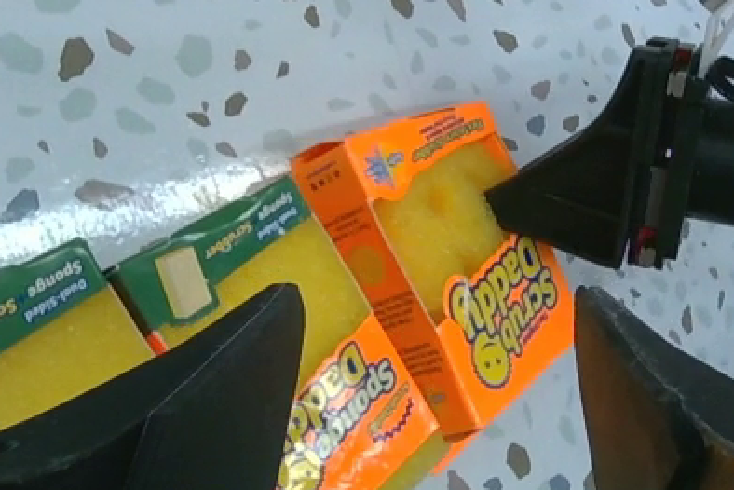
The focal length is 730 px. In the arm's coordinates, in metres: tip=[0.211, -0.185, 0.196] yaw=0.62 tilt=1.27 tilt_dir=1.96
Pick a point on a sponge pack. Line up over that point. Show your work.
Sponge pack: pixel (6, 347)
Where the gripper would land: (172, 368)
Offset right in the picture ≈ -0.063 m
Offset up in the picture ≈ -0.004 m
Picture right, in the arm's axes = (cos(yaw), sin(yaw)) = (cos(0.62), sin(0.62)) = (0.814, 0.581)
Picture up, in the arm's axes = (-sin(yaw), cos(yaw)) = (-0.581, 0.814)
Move = offset right × picture right + offset up × picture up = -0.063 × (0.814, 0.581) + (-0.004) × (-0.581, 0.814) = (-0.049, -0.040) m
Goal = tip + move = (0.211, -0.185) + (-0.049, -0.040) = (0.162, -0.225) m
Length of the move = √((-0.049)² + (-0.040)²) = 0.063 m
Lined up already (within 0.02 m)? 0.063 ≥ 0.02, so no
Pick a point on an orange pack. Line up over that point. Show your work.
Orange pack: pixel (470, 300)
Where the gripper would land: (172, 368)
Offset right in the picture ≈ 0.111 m
Offset up in the picture ≈ 0.031 m
Picture right, in the arm's axes = (cos(yaw), sin(yaw)) = (cos(0.62), sin(0.62)) = (0.814, 0.581)
Picture up, in the arm's axes = (-sin(yaw), cos(yaw)) = (-0.581, 0.814)
Move = offset right × picture right + offset up × picture up = 0.111 × (0.814, 0.581) + 0.031 × (-0.581, 0.814) = (0.072, 0.090) m
Goal = tip + move = (0.211, -0.185) + (0.072, 0.090) = (0.283, -0.095) m
Length of the move = √(0.072² + 0.090²) = 0.115 m
Lined up already (within 0.02 m)? 0.115 ≥ 0.02, so no
